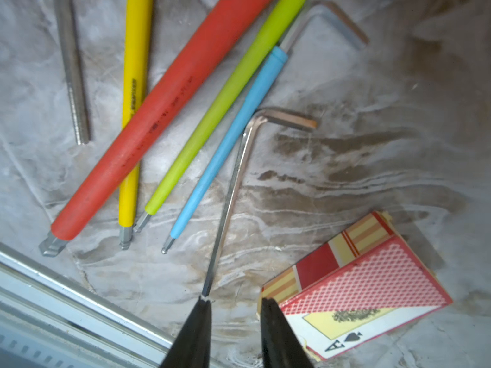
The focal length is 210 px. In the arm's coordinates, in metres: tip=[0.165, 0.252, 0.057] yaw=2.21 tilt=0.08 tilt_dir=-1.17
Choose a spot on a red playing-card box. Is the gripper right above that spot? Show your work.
Red playing-card box: pixel (362, 285)
Spot straight below the gripper: (244, 241)
Gap right in the image ≈ 0.068 m
Gap up in the image ≈ -0.011 m
Image right, in the arm's axes = (cos(yaw), sin(yaw)) = (cos(2.21), sin(2.21)) = (-0.597, 0.803)
Image up, in the arm's axes = (-sin(yaw), cos(yaw)) = (-0.803, -0.597)
Move = gap right · image right + gap up · image up = 0.068 · (-0.597, 0.803) + (-0.011) · (-0.803, -0.597) = (-0.032, 0.061) m
Goal = tip + move = (0.165, 0.252) + (-0.032, 0.061) = (0.133, 0.313) m
Length of the move = √((-0.032)² + 0.061²) = 0.069 m
Lined up (within 0.02 m)? 0.069 ≥ 0.02, so no
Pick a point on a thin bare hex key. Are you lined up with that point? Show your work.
Thin bare hex key: pixel (234, 184)
Spot straight below the gripper: (244, 241)
Gap right in the image ≈ -0.006 m
Gap up in the image ≈ 0.038 m
Image right, in the arm's axes = (cos(yaw), sin(yaw)) = (cos(2.21), sin(2.21)) = (-0.597, 0.803)
Image up, in the arm's axes = (-sin(yaw), cos(yaw)) = (-0.803, -0.597)
Move = gap right · image right + gap up · image up = -0.006 · (-0.597, 0.803) + 0.038 · (-0.803, -0.597) = (-0.027, -0.028) m
Goal = tip + move = (0.165, 0.252) + (-0.027, -0.028) = (0.138, 0.224) m
Length of the move = √((-0.027)² + (-0.028)²) = 0.039 m
Lined up (within 0.02 m)? 0.039 ≥ 0.02, so no
